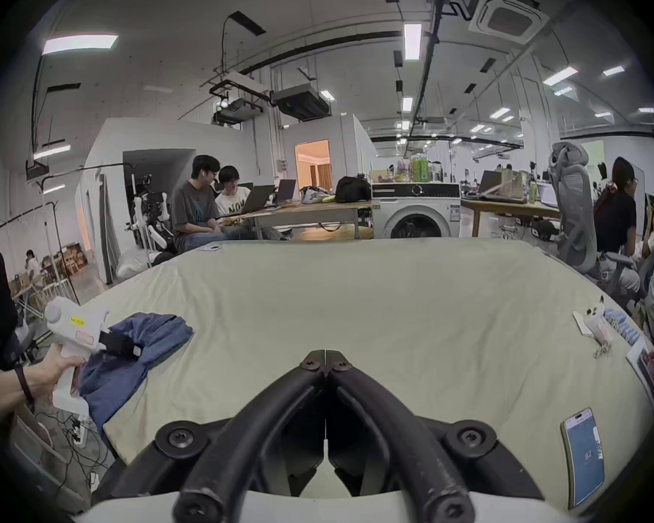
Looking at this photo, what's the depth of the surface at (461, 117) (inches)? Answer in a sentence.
The distance from the camera to the surface at (461, 117) is 226.9 inches.

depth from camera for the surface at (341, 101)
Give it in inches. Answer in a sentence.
In camera coordinates, the surface at (341, 101) has a depth of 258.9 inches.

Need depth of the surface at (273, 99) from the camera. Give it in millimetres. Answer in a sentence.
Seen from the camera, the surface at (273, 99) lies at a depth of 4224 millimetres.

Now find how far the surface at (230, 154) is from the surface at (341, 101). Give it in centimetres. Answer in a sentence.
Measured point to point, the surface at (341, 101) and the surface at (230, 154) are 484.6 centimetres apart.

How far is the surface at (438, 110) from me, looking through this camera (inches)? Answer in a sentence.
In camera coordinates, the surface at (438, 110) has a depth of 235.7 inches.

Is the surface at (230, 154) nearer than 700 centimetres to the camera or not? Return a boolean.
True

